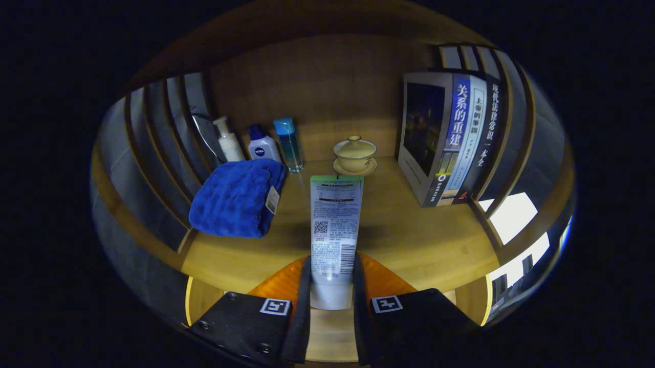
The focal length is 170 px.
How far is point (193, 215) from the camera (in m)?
0.215
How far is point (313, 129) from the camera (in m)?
0.362
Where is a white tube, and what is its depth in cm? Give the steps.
Pixel: (333, 236)
Opposite edges: (310, 242), (356, 242)
Size in the image = 356 − 310 = 46 px
Real size ≈ 3.6 cm
Distance = focal length × real size ÷ size in the image = 170 × 3.6 ÷ 46 = 13.3 cm
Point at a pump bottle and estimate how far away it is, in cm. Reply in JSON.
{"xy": [227, 141], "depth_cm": 33.2}
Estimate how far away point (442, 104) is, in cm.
14.4
